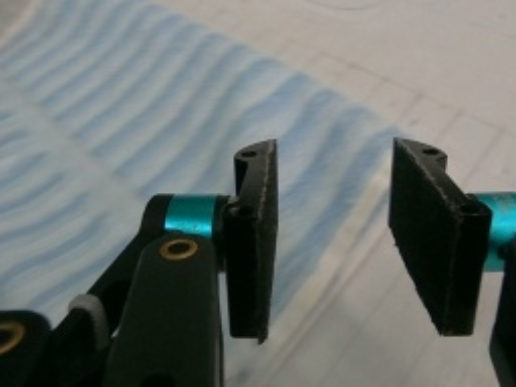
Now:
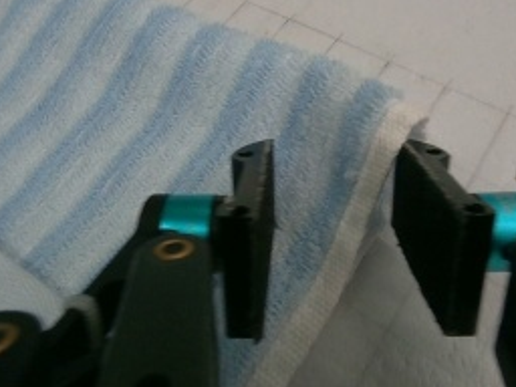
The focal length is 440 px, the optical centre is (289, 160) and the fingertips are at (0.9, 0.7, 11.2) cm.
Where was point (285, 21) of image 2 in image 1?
[348, 67]
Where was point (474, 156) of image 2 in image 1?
[472, 159]
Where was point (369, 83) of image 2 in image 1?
[402, 108]
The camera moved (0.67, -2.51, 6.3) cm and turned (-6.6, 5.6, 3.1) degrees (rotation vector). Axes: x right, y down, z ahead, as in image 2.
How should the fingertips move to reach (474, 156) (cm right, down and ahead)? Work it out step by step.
Match in image 1: (472, 159)
Lens distortion: small
Without the rotation = (472, 159) rotated by (6.6, -5.6, -3.1) degrees = (423, 100)
Disparity in y = 100 - 156 = -56 px
Pixels from centre = 100 - 160 = -60 px
Depth = (focal length * move down - pixels from centre * move ahead) / disparity = (440 * (-2.51) - (-60) * 6.3) / (-56) = (-1104.4 - (-378)) / (-56) = -726.4 / (-56) = 13.0 cm
Right of the camera = (x - centre x) * depth / focal length = (474 - 289) * 13.0 / 440 = 5.5 cm
Down from the camera = (y - centre y) * depth / focal length = (156 - 160) * 13.0 / 440 = -0.1 cm
From the fingertips = (right, down, depth) - fingertips = (5.5, -0.1, 13.0) - (0.9, 0.7, 11.2) = (4.6, -0.8, 1.8) cm
Would closing now pinch that exact spot? no
